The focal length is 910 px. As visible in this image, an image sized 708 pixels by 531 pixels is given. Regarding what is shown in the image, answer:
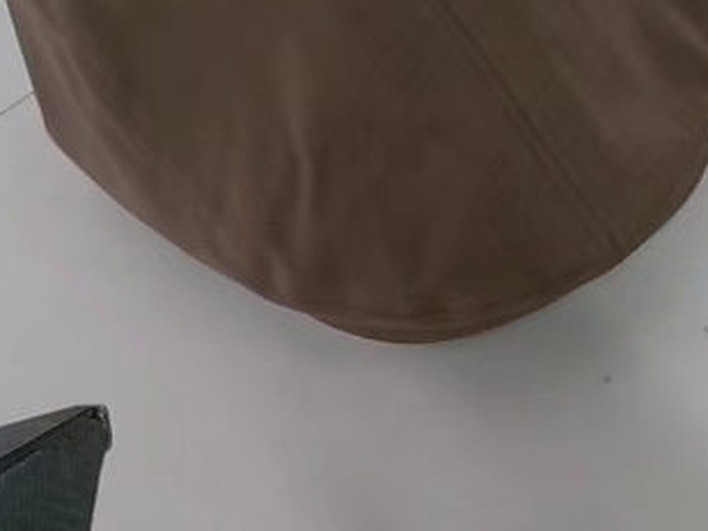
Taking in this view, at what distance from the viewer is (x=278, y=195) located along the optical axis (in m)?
0.25

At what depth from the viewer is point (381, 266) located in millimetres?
242

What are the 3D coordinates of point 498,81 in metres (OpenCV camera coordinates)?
(0.036, -0.045, 0.232)

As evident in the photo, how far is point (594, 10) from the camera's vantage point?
0.25 metres

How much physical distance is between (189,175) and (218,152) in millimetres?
15

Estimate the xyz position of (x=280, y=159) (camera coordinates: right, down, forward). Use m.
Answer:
(-0.019, -0.028, 0.243)

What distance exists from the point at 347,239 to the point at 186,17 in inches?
2.89

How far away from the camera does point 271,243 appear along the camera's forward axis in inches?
9.91

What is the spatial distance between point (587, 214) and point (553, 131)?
23 mm

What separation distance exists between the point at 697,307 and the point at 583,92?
2.52 inches

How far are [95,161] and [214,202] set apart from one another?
54 mm

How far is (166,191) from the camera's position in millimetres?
272

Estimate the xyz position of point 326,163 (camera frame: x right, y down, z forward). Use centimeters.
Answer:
(-0.7, -2.6, 23.8)

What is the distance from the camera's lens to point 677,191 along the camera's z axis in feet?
0.81

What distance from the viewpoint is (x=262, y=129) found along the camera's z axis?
24.5 cm

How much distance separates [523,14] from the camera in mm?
236

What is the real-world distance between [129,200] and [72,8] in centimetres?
5.9

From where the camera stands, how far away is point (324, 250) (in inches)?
9.65
